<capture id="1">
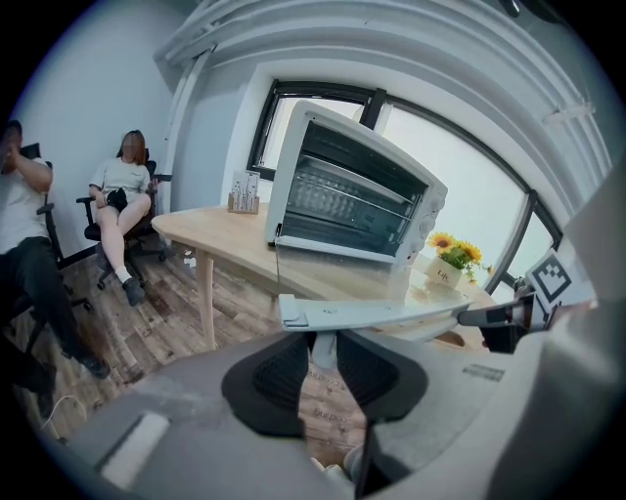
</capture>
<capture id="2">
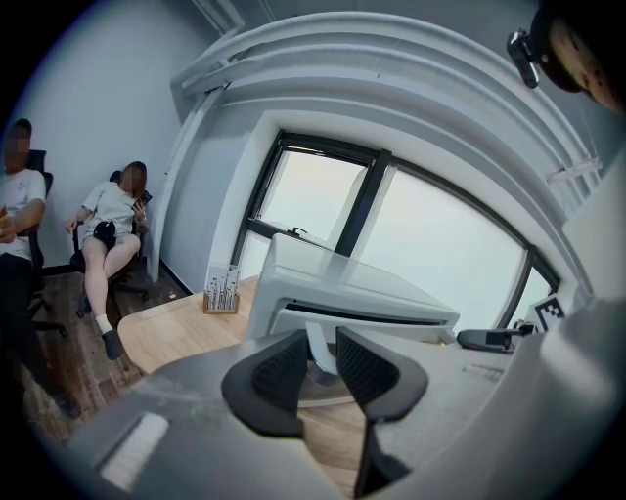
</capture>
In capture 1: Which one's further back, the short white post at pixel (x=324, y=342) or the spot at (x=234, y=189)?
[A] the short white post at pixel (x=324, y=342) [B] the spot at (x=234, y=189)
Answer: [B]
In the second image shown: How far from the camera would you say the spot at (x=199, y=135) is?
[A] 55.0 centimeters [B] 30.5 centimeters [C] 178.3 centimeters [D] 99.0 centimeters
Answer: [D]
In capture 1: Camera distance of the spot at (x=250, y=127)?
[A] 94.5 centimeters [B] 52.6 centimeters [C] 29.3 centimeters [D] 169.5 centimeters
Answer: [A]
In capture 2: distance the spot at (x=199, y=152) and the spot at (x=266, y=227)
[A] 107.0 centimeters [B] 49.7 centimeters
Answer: [A]
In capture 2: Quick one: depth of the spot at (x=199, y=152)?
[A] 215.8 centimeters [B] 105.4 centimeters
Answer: [B]
